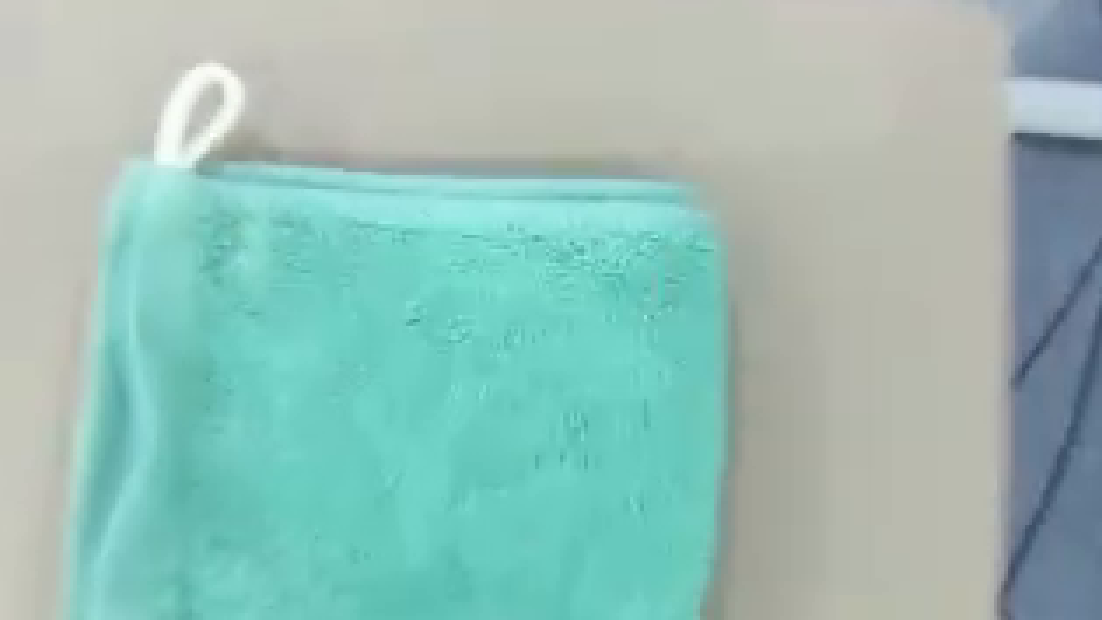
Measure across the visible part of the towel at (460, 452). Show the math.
True size ≈ 17.4 cm
Opposite edges: (86, 408), (722, 484)
Size in the image = √((722 − 86)² + (484 − 408)²) = 641 px
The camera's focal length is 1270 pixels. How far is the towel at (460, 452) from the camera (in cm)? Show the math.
Depth = focal length × true size / size in the image = 1270 × 17.4 / 641 = 34.5 cm
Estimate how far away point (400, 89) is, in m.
0.35
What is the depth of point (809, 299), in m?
0.36
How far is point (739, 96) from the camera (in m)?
0.36
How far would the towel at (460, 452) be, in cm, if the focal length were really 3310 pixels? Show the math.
Depth = focal length × true size / size in the image = 3310 × 17.4 / 641 = 89.9 cm
